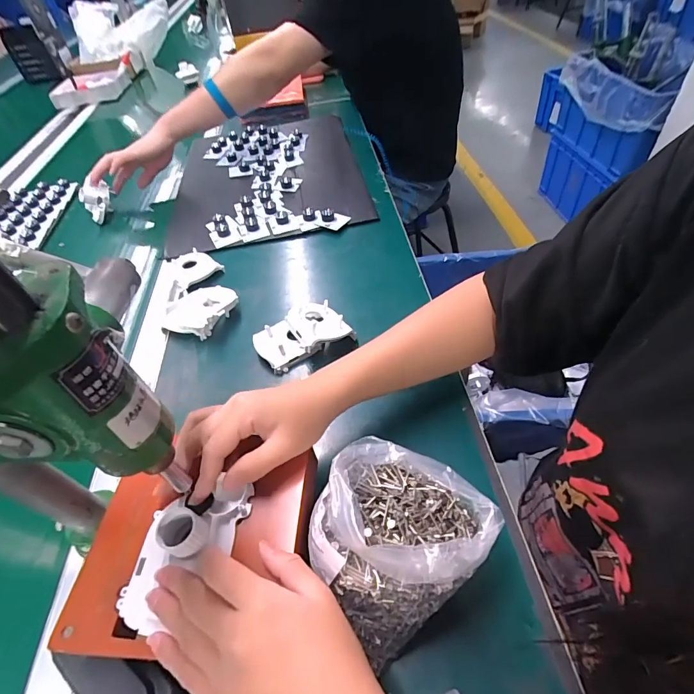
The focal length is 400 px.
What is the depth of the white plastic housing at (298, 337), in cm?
48.7
